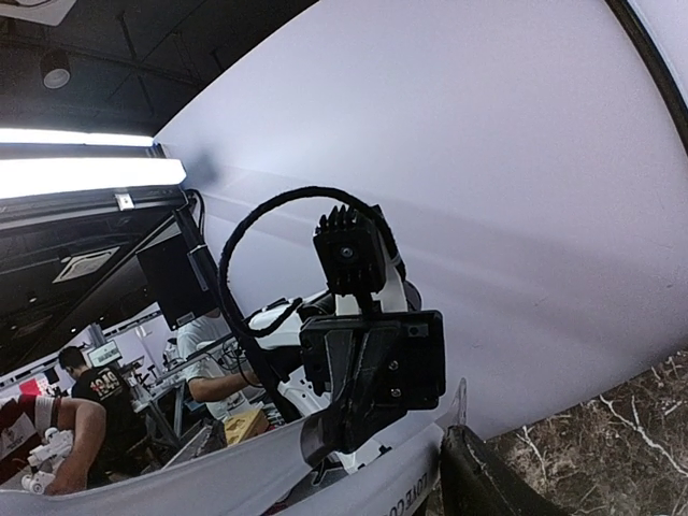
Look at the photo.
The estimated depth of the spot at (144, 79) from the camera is 101.4 inches.
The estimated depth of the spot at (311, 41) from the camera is 25.2 inches.
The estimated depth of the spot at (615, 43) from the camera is 18.1 inches.
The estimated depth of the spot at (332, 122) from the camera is 26.0 inches.
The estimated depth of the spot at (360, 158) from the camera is 25.9 inches.
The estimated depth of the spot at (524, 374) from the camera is 24.8 inches.
